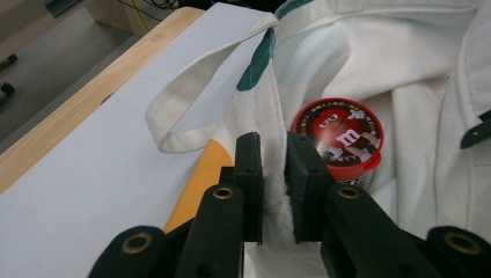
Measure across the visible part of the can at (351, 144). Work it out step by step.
Physical size ≈ 6.6 cm
Opposite edges: (314, 102), (373, 168)
Apparent size = √((373 − 314)² + (168 − 102)²) = 89 px
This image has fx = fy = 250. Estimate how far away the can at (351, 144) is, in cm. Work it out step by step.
Distance = focal length × physical size ÷ apparent size = 250 × 6.6 ÷ 89 = 18.5 cm
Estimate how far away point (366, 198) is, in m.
0.068
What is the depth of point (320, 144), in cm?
17.8
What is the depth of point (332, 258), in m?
0.070
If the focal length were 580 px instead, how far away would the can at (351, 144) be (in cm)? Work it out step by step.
Distance = focal length × physical size ÷ apparent size = 580 × 6.6 ÷ 89 = 43.0 cm
